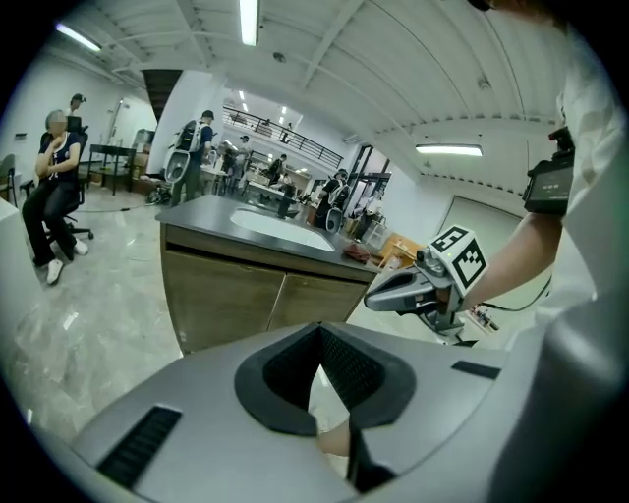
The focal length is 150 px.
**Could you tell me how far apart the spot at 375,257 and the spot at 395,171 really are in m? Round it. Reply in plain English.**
Close to 3.2 m.

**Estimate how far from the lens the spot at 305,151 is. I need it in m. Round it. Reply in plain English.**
6.1 m.

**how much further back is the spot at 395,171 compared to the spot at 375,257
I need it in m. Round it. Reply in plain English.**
Looks like 0.6 m.

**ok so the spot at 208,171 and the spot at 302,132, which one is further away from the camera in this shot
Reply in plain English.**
The spot at 302,132, by depth.

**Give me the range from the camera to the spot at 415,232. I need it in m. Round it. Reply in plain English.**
The depth is 3.6 m.

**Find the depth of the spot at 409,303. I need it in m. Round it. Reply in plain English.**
I'd say 0.2 m.

